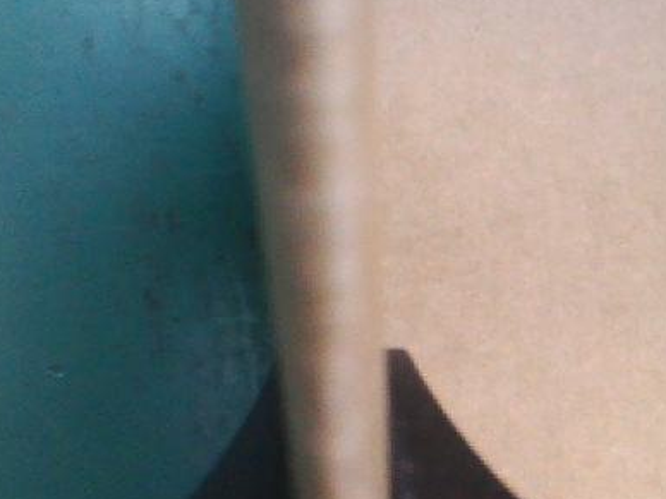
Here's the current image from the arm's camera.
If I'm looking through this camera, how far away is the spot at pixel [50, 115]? 19.1 cm
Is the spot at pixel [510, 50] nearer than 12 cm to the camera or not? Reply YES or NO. NO
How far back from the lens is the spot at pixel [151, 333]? 20.4 cm
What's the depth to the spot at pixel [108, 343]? 20.3 cm
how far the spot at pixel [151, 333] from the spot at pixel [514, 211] 9.0 cm
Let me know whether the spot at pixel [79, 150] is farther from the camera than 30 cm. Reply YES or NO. NO
